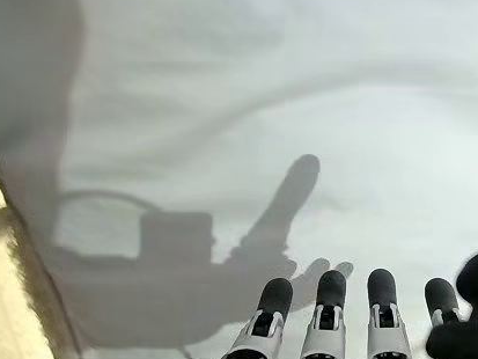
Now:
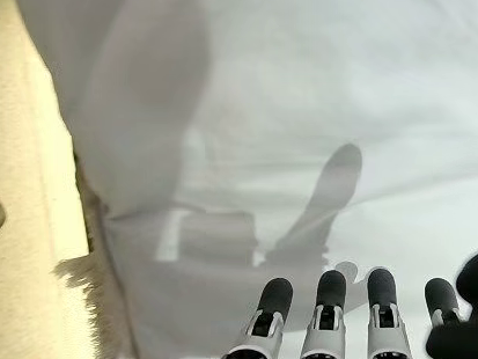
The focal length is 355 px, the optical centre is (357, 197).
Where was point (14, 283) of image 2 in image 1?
out of view
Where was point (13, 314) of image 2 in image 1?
out of view
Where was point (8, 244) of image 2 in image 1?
out of view
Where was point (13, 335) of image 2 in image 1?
out of view
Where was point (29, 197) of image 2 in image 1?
out of view
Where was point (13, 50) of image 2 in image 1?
out of view
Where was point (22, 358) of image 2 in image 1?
out of view
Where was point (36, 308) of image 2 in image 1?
out of view
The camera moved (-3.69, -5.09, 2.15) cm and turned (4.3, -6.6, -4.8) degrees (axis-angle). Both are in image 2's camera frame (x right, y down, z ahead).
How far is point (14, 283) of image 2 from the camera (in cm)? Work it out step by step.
Same point in image 1: out of view, so can't triangulate
Estimated depth ≈ 41.9 cm
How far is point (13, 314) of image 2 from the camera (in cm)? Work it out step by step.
Same point in image 1: out of view, so can't triangulate
Estimated depth ≈ 40.9 cm
